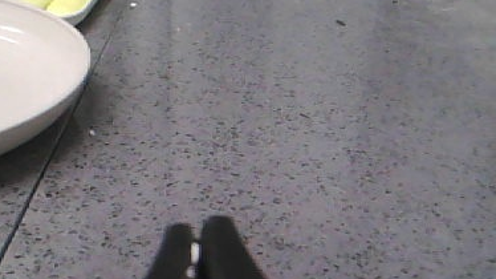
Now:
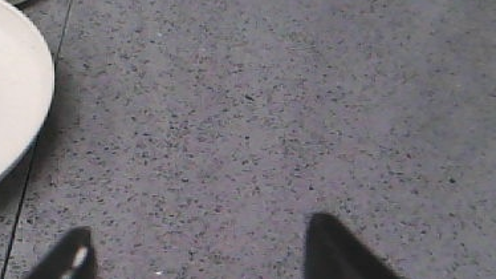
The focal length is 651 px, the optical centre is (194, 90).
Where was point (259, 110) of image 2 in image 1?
[317, 126]
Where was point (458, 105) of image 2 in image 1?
out of view
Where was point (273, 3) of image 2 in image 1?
[323, 52]
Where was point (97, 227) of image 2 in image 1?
[129, 206]
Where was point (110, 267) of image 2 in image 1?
[145, 242]
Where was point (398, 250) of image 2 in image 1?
out of view
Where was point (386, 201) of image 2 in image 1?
[482, 209]
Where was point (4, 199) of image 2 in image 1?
[20, 174]
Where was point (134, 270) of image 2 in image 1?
hidden
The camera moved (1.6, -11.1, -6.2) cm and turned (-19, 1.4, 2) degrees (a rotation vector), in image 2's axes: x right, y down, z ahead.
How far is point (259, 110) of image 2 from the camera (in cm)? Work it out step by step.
In image 1: (317, 126)
Lens distortion: small
Without the rotation = (317, 126) rotated by (19, -1.4, -2) degrees = (302, -99)
Disparity in y = -99 - 110 = -209 px
Pixels from centre = -99 - 90 = -189 px
Depth = (focal length × move down - pixels from centre × move ahead) / disparity = (651 × (-11.1) - (-189) × (-6.2)) / (-209) = (-7226.1 - 1171.8) / (-209) = -8397.9 / (-209) = 40.2 cm
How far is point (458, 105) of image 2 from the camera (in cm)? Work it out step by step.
In image 1: out of view, so can't triangulate
Estimated depth ≈ 41.9 cm
